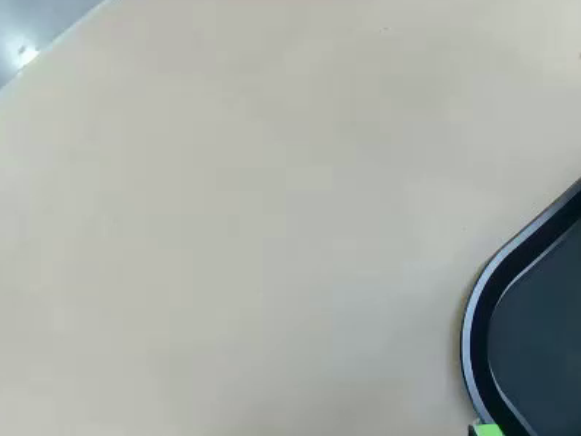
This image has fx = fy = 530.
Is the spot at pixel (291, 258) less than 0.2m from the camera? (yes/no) No.
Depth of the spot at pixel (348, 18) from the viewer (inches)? Roughly 11.9in.
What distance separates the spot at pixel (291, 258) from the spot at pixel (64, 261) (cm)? Roughly 13.2cm.
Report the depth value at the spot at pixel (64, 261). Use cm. Roughly 28.4cm.
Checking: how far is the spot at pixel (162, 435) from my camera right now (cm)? Roughly 24.3cm.
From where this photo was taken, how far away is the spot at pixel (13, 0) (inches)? Roughly 68.0in.
